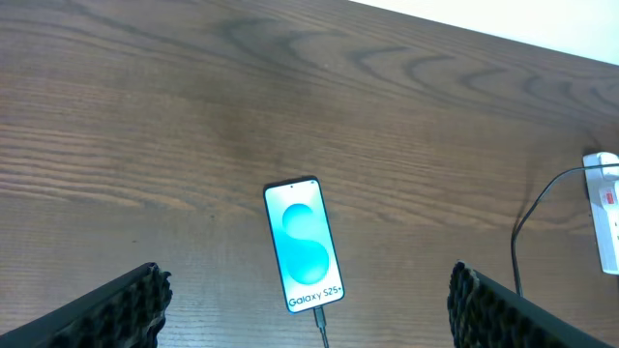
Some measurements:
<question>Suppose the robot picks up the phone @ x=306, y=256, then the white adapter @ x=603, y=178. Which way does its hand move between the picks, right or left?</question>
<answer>right</answer>
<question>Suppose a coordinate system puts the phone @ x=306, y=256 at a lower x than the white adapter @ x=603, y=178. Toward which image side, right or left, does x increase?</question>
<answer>right</answer>
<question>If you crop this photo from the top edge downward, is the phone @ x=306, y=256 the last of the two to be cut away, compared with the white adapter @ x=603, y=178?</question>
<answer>yes</answer>
